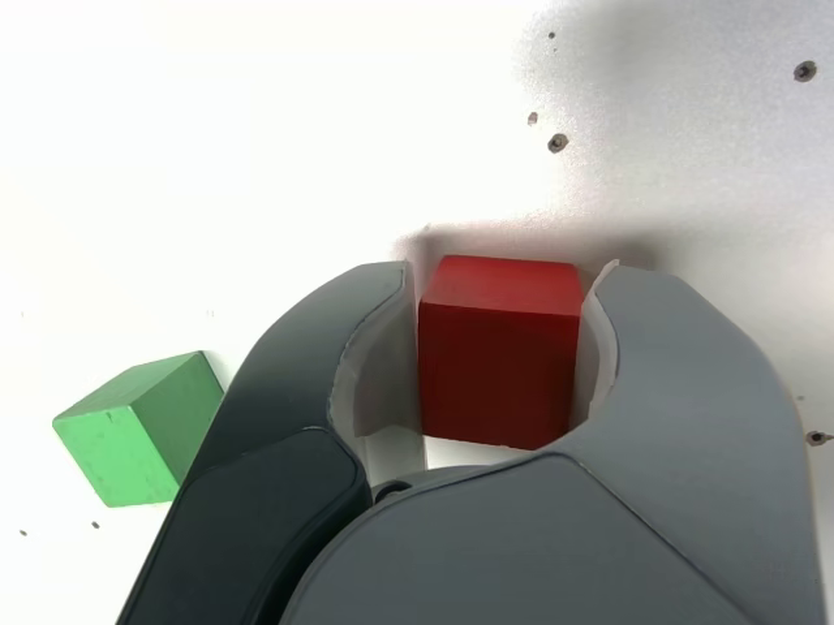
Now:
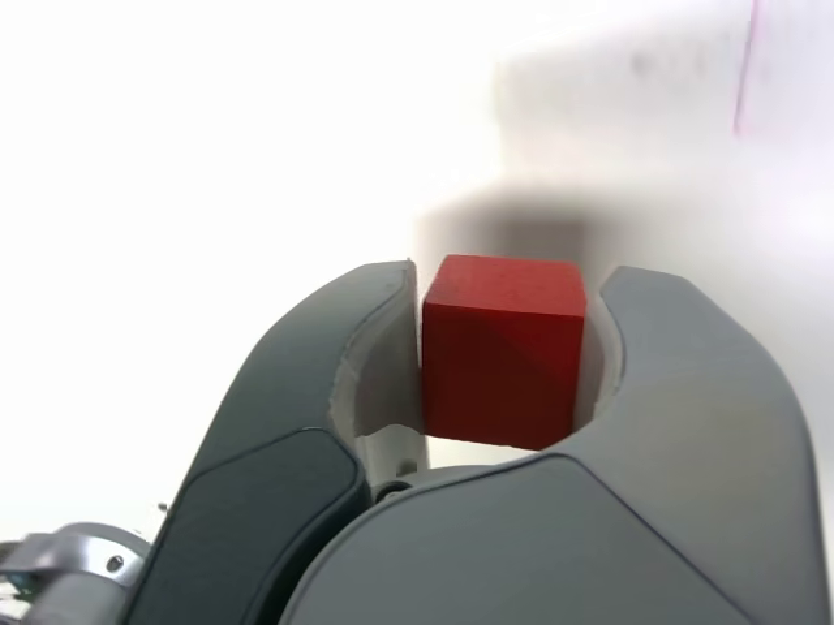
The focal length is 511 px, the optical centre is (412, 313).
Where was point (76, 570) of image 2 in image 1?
out of view
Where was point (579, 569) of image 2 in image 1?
on the gripper
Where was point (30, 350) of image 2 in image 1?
out of view
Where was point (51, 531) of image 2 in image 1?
out of view
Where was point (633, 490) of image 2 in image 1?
on the gripper
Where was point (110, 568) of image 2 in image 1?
out of view
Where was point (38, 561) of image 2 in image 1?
out of view
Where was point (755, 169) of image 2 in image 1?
out of view
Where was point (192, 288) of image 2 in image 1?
out of view
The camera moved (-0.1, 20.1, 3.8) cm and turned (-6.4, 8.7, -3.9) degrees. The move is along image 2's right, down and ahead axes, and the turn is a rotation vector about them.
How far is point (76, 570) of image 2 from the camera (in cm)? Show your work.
Match in image 1: out of view, so can't triangulate
Estimated depth: about 35.8 cm
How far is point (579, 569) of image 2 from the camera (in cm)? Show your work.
Match in image 1: it moves with the camera, so can't triangulate
Estimated depth: about 5.2 cm
